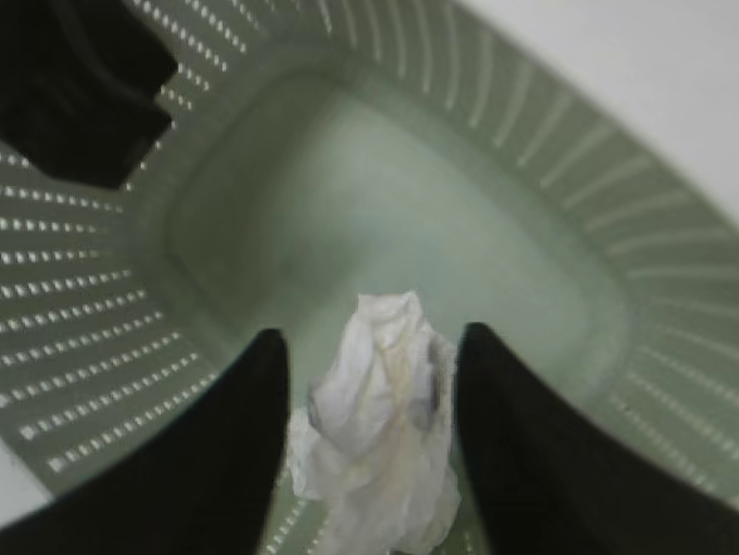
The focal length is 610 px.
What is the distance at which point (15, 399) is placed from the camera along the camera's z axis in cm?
18.9

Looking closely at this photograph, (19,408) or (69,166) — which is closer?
(69,166)

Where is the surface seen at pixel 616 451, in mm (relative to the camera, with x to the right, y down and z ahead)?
(31, 22, 79)

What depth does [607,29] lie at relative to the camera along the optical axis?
27.4 cm

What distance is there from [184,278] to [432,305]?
10.6 cm

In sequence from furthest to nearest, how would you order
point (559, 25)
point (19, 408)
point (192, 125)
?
1. point (559, 25)
2. point (192, 125)
3. point (19, 408)

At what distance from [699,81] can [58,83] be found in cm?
25.1

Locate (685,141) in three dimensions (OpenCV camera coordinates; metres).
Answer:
(0.135, -0.058, 0.261)

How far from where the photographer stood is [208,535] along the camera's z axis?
6.8 cm

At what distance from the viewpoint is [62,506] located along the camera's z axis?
68 millimetres

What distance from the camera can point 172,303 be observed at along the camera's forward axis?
259mm

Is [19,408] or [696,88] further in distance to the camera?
[696,88]

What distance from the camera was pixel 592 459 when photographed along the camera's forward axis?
7.6 cm

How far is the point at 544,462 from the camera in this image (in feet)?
0.249

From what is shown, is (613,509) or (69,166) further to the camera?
(69,166)

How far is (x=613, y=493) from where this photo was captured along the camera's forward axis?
0.069 m

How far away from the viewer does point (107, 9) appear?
6.82 inches

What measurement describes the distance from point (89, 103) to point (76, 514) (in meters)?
0.098

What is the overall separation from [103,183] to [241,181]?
0.381 ft

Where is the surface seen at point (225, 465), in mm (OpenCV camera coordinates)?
(-17, 23, 77)

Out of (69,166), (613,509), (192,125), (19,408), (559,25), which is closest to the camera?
(613,509)

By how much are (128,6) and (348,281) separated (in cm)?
13.2

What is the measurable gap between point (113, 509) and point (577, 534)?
4.8 cm
